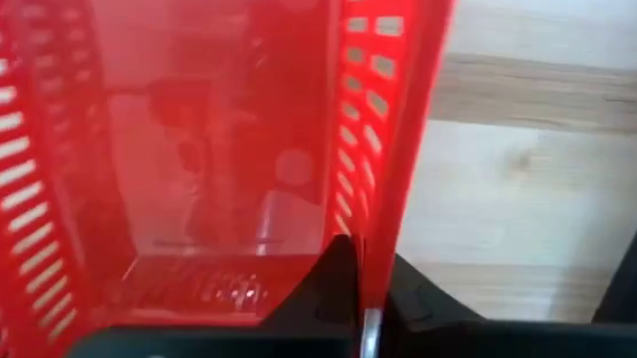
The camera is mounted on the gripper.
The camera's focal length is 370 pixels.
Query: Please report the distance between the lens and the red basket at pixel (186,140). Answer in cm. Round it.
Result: Roughly 13 centimetres
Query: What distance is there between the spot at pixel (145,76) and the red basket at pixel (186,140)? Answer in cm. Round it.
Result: Roughly 2 centimetres
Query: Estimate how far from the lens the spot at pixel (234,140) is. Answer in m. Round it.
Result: Roughly 0.13 metres
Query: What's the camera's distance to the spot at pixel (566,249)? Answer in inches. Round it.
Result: Roughly 6 inches
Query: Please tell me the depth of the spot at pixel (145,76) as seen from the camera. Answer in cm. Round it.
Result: Roughly 12 centimetres
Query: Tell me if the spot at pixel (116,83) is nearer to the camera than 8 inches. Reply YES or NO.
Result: YES
